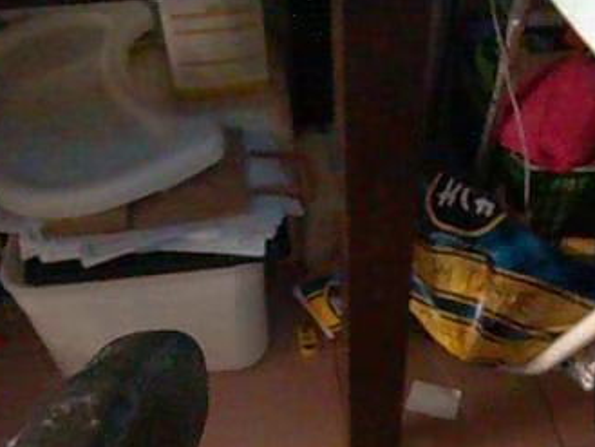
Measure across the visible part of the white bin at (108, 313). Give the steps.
True size ≈ 30.2 cm
Edge pixels: (21, 307), (266, 326)
Apparent size = sqrt((266 - 21)^2 + (326 - 307)^2) = 246 px
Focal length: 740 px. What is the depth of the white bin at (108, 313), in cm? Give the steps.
Depth = focal length * true size / apparent size = 740 * 30.2 / 246 = 90.8 cm
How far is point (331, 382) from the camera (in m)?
1.008
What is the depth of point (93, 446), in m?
0.067
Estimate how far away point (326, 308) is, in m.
0.991
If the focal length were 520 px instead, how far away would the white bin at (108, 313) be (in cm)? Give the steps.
Depth = focal length * true size / apparent size = 520 * 30.2 / 246 = 63.8 cm
